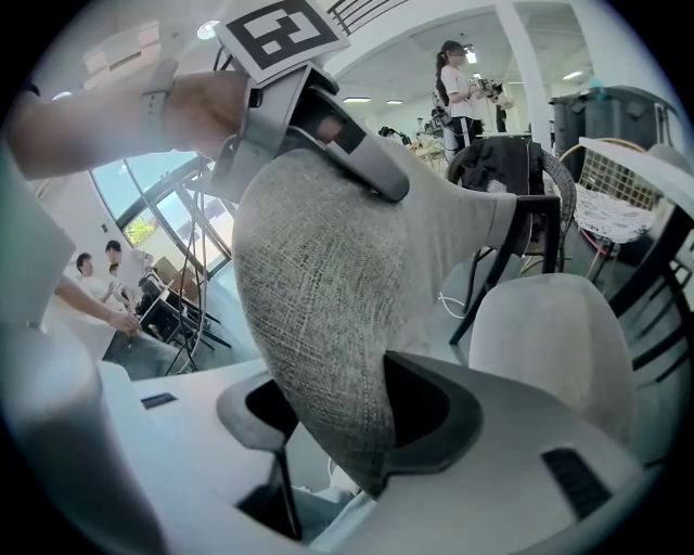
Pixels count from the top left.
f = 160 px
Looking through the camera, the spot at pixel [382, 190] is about 12.4 cm away.
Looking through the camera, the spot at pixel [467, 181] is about 52.9 cm away.
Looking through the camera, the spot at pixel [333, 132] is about 10.1 cm away.
